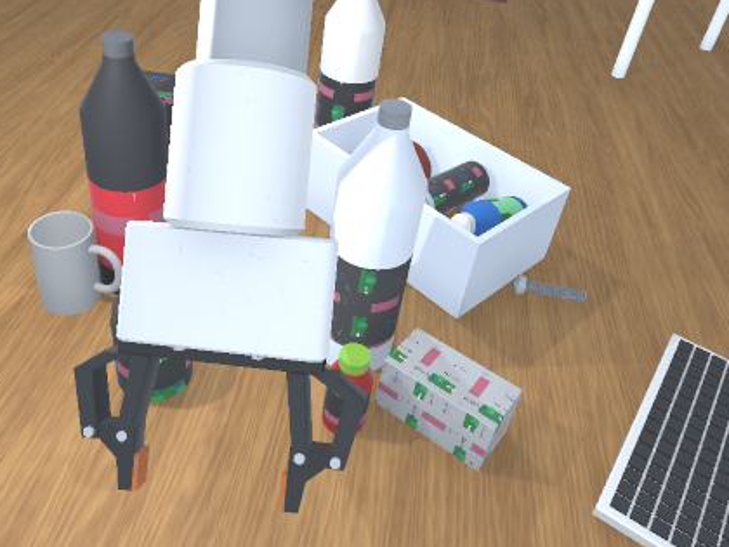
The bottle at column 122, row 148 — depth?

679 millimetres.

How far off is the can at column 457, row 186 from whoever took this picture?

914 millimetres.

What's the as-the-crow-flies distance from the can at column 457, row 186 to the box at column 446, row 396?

332 millimetres.

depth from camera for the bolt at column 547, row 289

909 millimetres.

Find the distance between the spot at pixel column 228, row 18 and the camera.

267 millimetres.

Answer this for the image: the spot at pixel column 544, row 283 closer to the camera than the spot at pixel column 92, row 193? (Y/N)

N.

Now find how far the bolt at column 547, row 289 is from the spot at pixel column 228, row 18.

716 millimetres.

